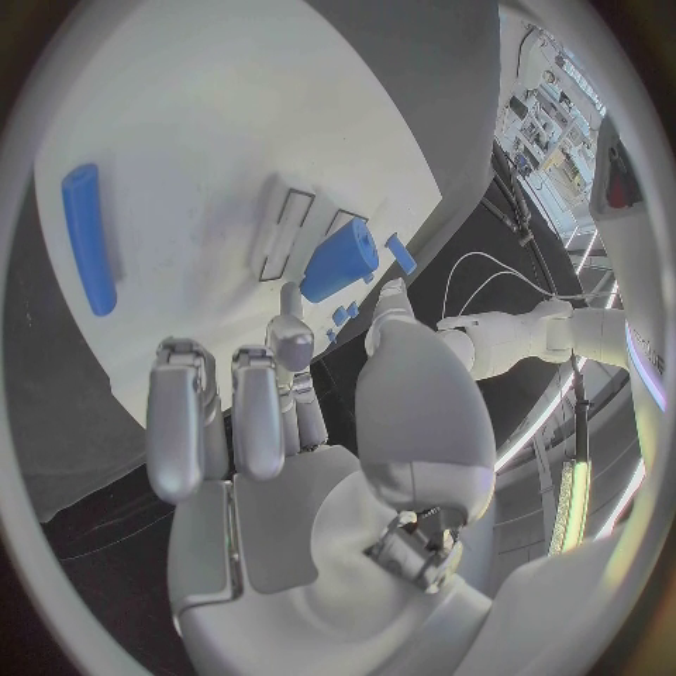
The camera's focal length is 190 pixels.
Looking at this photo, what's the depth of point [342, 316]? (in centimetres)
29.0 centimetres or so.
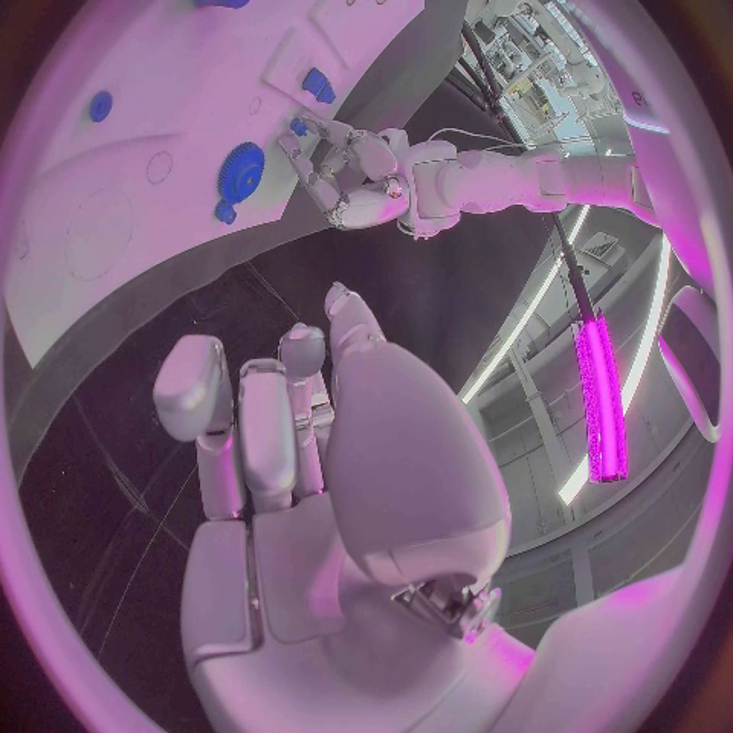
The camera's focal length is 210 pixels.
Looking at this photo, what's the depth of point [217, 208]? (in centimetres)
18.0 centimetres or so.
